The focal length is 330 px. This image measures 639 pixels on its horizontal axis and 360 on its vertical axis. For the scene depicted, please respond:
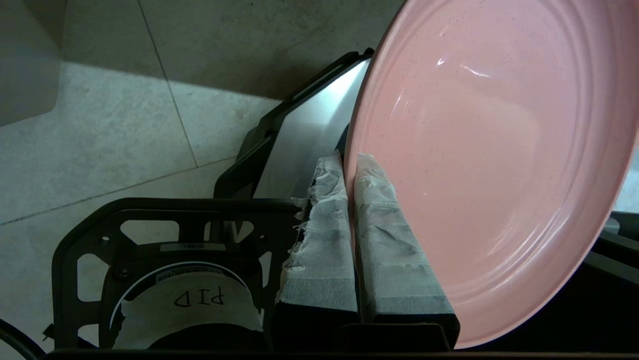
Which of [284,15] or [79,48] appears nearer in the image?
[79,48]

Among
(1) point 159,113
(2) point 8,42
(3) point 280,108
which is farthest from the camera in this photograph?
(1) point 159,113

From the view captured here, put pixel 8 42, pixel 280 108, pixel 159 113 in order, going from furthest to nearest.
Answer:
pixel 159 113 → pixel 280 108 → pixel 8 42

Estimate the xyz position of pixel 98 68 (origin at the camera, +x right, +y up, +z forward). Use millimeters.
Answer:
(-368, 196, 531)

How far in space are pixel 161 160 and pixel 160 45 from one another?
205 millimetres

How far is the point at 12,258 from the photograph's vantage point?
0.576 metres

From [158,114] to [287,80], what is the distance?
252 mm

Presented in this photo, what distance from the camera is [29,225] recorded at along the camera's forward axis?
0.569 metres

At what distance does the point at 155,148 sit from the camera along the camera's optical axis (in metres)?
0.602

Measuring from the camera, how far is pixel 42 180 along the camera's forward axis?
0.554 m

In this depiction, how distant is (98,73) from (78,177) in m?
0.186

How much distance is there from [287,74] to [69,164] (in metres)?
0.427

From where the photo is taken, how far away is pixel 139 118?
1.894 ft

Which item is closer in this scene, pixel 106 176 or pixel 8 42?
pixel 8 42

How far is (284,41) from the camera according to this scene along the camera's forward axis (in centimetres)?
62.7

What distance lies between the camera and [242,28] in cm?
59.2

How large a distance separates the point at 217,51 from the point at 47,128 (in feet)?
1.022

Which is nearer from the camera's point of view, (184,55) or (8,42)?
(8,42)

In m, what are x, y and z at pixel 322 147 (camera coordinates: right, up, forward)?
(0.003, 0.055, 0.467)

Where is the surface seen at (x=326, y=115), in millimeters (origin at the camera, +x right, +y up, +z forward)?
(9, 100, 456)

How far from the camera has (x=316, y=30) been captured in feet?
2.104

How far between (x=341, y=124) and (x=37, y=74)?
39.7 cm

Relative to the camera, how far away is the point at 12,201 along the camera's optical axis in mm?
549
